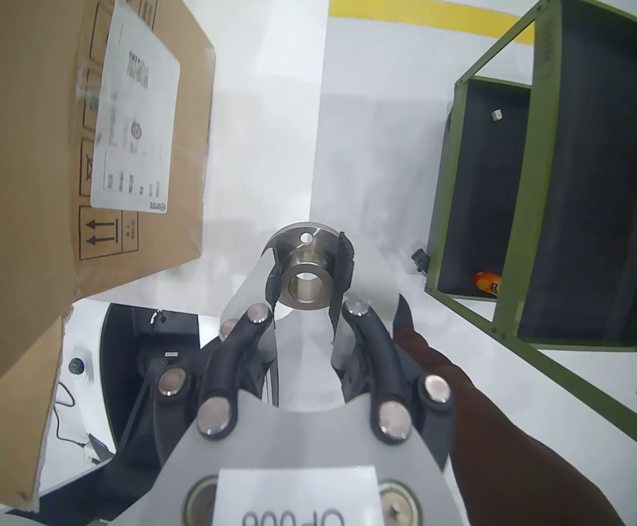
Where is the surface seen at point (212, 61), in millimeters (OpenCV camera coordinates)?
(-102, -209, 243)

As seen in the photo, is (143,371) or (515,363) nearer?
(143,371)

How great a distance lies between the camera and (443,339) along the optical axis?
0.90 metres

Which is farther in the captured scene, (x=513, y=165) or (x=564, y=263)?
(x=513, y=165)

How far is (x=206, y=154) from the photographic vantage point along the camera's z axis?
0.869 feet

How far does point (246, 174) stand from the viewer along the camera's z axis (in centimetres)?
26.8

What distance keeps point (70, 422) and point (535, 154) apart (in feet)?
6.35

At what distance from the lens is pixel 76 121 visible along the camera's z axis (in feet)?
0.39

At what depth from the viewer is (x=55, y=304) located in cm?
11.8

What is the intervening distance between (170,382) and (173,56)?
0.24 metres

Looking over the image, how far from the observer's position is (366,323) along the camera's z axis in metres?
0.08

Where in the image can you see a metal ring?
(304, 285)

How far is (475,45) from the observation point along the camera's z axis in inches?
29.89

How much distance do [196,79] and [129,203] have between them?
0.14 meters

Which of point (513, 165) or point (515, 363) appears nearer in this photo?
point (513, 165)

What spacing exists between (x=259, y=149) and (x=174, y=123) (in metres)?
0.09

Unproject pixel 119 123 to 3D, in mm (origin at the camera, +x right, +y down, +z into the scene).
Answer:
(-121, -86, 147)

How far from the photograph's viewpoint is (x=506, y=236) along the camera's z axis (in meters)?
0.72
